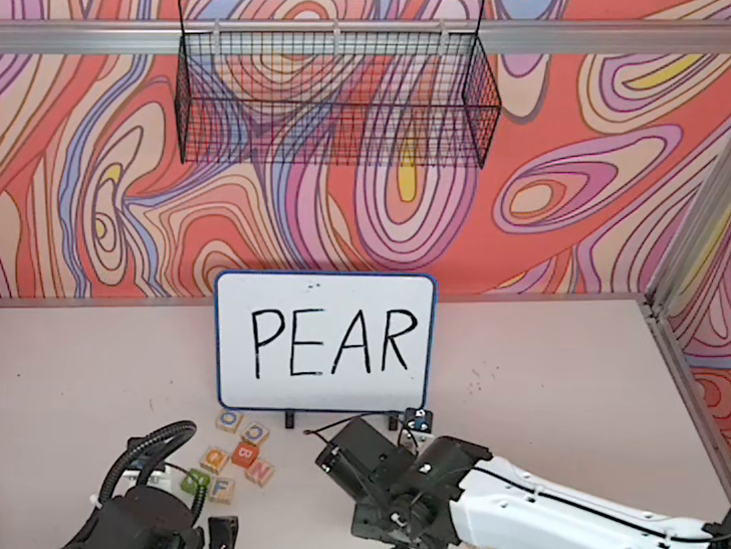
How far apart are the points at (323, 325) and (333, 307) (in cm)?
2.8
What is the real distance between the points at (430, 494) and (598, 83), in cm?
69.5
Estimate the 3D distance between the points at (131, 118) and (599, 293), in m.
0.83
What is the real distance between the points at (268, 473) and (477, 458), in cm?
44.1
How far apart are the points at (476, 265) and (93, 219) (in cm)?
62.3
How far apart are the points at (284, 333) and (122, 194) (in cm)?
34.0
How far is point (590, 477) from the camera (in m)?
1.02
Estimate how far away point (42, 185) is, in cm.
109.2
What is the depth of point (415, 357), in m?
1.02
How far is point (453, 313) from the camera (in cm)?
120.4
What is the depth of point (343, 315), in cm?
100.6
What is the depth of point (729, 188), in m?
1.08
